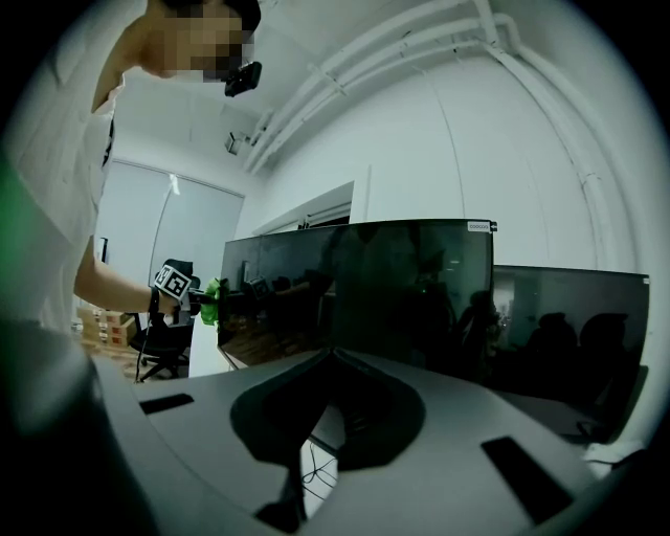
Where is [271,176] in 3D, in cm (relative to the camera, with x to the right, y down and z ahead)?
(-102.7, -152.9, 227.3)

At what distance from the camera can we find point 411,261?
0.474ft

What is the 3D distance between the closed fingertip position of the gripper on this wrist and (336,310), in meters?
0.08

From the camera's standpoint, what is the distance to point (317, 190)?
1169 millimetres

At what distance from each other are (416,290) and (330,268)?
0.335 feet

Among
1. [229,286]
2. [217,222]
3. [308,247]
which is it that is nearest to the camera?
[308,247]

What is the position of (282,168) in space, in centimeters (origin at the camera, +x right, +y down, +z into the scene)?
(-74.4, -145.0, 196.9)

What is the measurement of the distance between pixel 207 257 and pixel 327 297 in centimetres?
260.5

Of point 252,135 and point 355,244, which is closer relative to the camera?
point 355,244

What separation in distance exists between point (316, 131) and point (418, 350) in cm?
213.7

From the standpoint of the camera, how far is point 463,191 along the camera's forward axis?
47.3cm

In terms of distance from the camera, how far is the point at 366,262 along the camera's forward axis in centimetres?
17.0

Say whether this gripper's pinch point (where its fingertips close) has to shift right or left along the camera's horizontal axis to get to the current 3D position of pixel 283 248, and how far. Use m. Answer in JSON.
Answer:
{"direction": "left", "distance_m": 0.078}

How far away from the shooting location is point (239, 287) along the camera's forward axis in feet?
1.11

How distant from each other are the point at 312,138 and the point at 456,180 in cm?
167.6

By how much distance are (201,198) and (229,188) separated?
18.29 inches

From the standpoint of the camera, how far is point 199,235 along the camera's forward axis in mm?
1890

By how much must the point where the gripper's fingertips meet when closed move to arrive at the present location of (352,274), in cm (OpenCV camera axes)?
(2.7, -4.7, 7.2)

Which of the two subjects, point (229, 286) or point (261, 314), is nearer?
point (261, 314)

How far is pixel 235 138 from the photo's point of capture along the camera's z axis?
1756 mm

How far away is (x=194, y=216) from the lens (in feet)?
5.96

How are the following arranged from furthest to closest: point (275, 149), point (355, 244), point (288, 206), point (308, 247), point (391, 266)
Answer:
point (275, 149) > point (288, 206) > point (308, 247) > point (355, 244) > point (391, 266)

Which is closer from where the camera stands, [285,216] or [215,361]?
[215,361]

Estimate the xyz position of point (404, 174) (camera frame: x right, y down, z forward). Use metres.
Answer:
(0.342, -0.465, 0.665)

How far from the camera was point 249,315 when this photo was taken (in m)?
0.30

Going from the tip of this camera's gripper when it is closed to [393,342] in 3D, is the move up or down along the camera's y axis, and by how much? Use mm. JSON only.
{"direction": "down", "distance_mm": 20}
